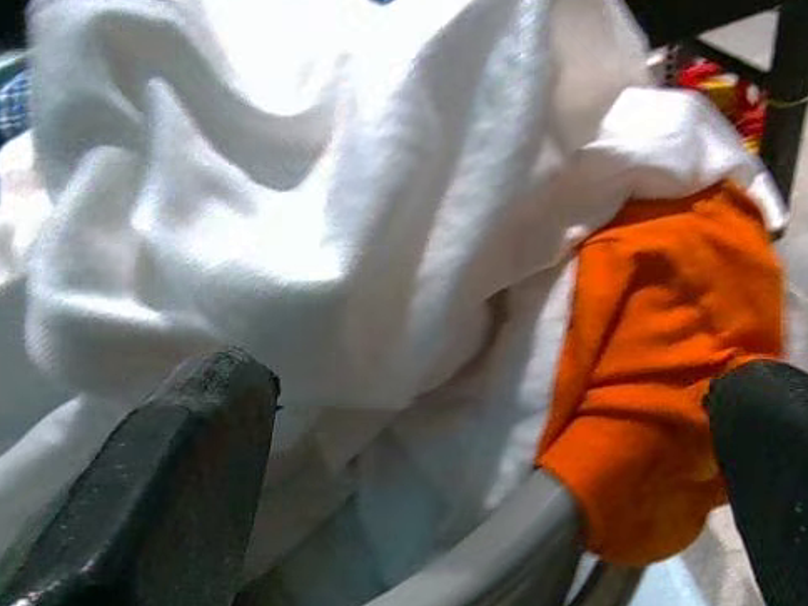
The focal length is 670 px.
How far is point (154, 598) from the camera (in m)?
0.063
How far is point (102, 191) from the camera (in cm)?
13.8
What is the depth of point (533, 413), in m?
0.172
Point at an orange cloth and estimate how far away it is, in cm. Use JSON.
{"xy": [660, 381], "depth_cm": 16.7}
